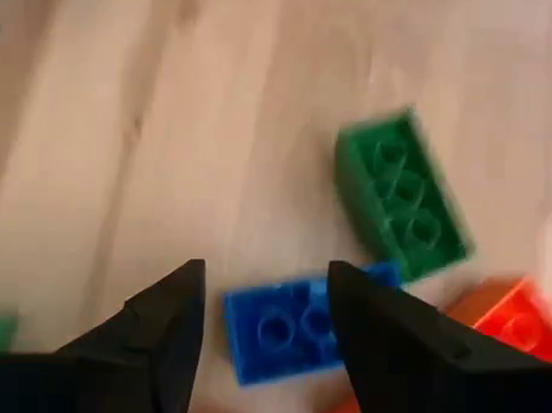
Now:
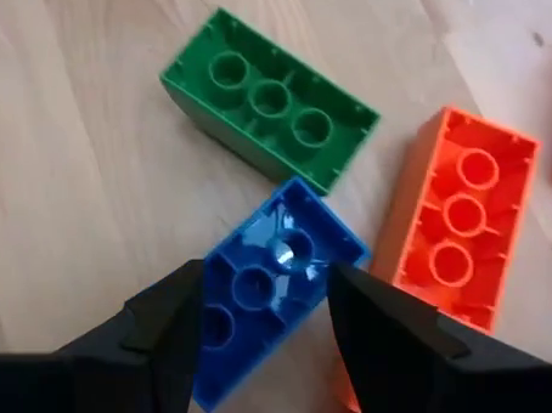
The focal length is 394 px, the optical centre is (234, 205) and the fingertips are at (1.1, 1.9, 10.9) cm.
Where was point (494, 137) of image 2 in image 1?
[541, 324]
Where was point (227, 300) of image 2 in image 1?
[297, 317]
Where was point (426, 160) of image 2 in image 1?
[484, 309]
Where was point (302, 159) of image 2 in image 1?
[405, 246]
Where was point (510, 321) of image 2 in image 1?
out of view
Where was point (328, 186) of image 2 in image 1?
[414, 276]
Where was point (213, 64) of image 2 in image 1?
[380, 145]
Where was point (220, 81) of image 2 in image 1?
[378, 158]
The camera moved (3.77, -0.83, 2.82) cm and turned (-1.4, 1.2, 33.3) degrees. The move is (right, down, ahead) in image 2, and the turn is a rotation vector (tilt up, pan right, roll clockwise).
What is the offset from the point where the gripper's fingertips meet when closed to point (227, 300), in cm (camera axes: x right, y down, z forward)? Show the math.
Match in image 1: (297, 317)
Lens distortion: small
Corrected for the turn = (297, 317) rotated by (1.4, -1.2, -33.3) degrees = (337, 257)
Disparity in x = 337 − 227 = 110 px
Pixels from centre = 337 − 234 = 103 px
Depth = (focal length × move right − pixels from centre × move ahead) ÷ disparity = (394 × 3.77 − 103 × 2.82) ÷ 110 = (1485.38 − 290.46) ÷ 110 = 1194.92 ÷ 110 = 10.9 cm
Right of the camera = (x − centre x) × depth ÷ focal length = (227 − 234) × 10.9 ÷ 394 = -0.2 cm
Down from the camera = (y − centre y) × depth ÷ focal length = (300 − 205) × 10.9 ÷ 394 = 2.6 cm
From the fingertips = (right, down, depth) − fingertips = (-0.2, 2.6, 10.9) − (1.1, 1.9, 10.9) = (-1.3, 0.7, 0.0) cm
Would the fingertips close on that exact spot? yes
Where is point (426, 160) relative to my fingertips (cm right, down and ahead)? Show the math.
Match in image 1: (484, 309)
Lens distortion: small
Corrected for the turn = (484, 309) rotated by (1.4, -1.2, -33.3) degrees = (486, 149)
Disparity in x = 486 − 426 = 60 px
Pixels from centre = 486 − 234 = 252 px
Depth = (focal length × move right − pixels from centre × move ahead) ÷ disparity = (394 × 3.77 − 252 × 2.82) ÷ 60 = (1485.38 − 710.64) ÷ 60 = 774.74 ÷ 60 = 12.9 cm
Right of the camera = (x − centre x) × depth ÷ focal length = (426 − 234) × 12.9 ÷ 394 = 6.3 cm
Down from the camera = (y − centre y) × depth ÷ focal length = (160 − 205) × 12.9 ÷ 394 = -1.5 cm
From the fingertips = (right, down, depth) − fingertips = (6.3, -1.5, 12.9) − (1.1, 1.9, 10.9) = (5.2, -3.4, 2.0) cm
Would the fingertips close on that exact spot? no
